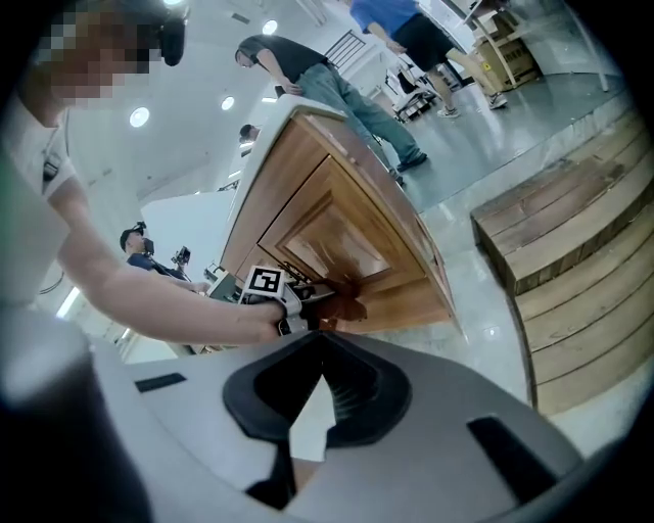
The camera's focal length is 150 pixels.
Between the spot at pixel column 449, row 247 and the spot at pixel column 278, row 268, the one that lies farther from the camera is the spot at pixel column 449, row 247.
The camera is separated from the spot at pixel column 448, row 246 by 596 mm.
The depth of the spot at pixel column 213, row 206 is 3422 mm.
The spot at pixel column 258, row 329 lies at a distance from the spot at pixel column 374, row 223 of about 247 mm.
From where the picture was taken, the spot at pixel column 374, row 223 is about 234 mm away.
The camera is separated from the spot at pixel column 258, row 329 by 216 mm.
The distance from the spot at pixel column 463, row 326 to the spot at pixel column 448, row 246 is 352 mm.
